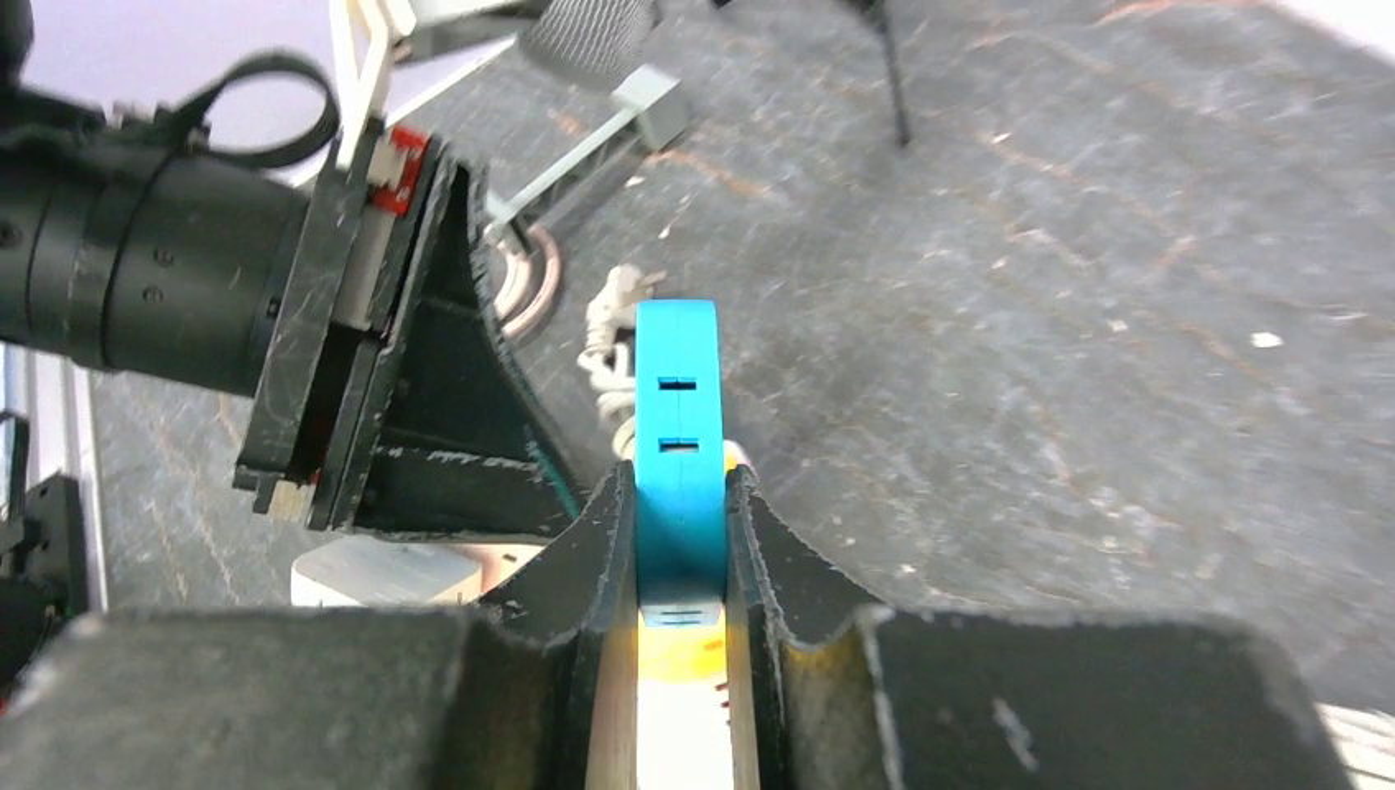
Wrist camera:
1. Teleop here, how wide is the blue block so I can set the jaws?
1.6 centimetres
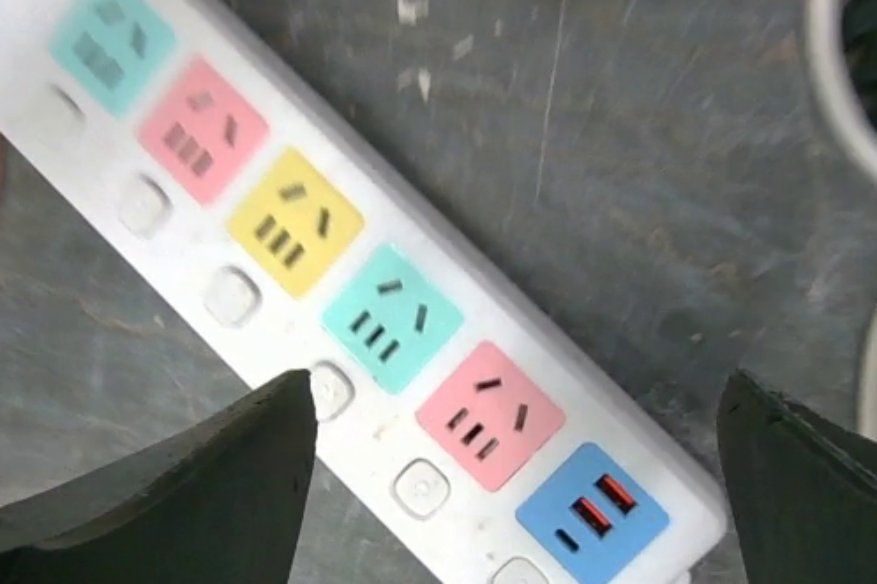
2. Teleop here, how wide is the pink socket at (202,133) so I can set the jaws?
3.3 centimetres
